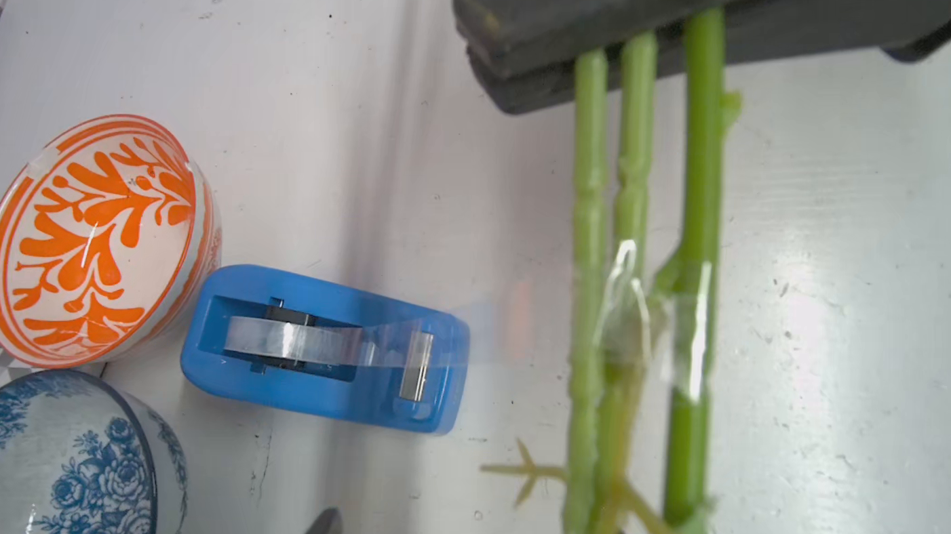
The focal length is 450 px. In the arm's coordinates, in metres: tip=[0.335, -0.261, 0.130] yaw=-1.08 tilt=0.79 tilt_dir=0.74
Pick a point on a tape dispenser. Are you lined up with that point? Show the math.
Tape dispenser: at (326, 347)
Where the gripper would land if lowered straight down: (508, 462)
Gap right in the picture ≈ -0.068 m
Gap up in the picture ≈ 0.044 m
Picture right, in the arm's axes = (cos(yaw), sin(yaw)) = (cos(-1.08), sin(-1.08)) = (0.471, -0.882)
Picture up, in the arm's axes = (-sin(yaw), cos(yaw)) = (0.882, 0.471)
Move = gap right × picture right + gap up × picture up = -0.068 × (0.471, -0.882) + 0.044 × (0.882, 0.471) = (0.007, 0.081) m
Goal = tip + move = (0.335, -0.261) + (0.007, 0.081) = (0.342, -0.180) m
Distance to move = √(0.007² + 0.081²) = 0.081 m
Lined up (within 0.02 m)? 0.081 ≥ 0.02, so no
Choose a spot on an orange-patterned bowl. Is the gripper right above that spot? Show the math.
Orange-patterned bowl: at (99, 244)
Where the gripper would land if lowered straight down: (508, 462)
Gap right in the picture ≈ -0.212 m
Gap up in the picture ≈ 0.102 m
Picture right, in the arm's axes = (cos(yaw), sin(yaw)) = (cos(-1.08), sin(-1.08)) = (0.471, -0.882)
Picture up, in the arm's axes = (-sin(yaw), cos(yaw)) = (0.882, 0.471)
Move = gap right × picture right + gap up × picture up = -0.212 × (0.471, -0.882) + 0.102 × (0.882, 0.471) = (-0.010, 0.235) m
Goal = tip + move = (0.335, -0.261) + (-0.010, 0.235) = (0.325, -0.026) m
Distance to move = √((-0.010)² + 0.235²) = 0.235 m
Lined up (within 0.02 m)? 0.235 ≥ 0.02, so no
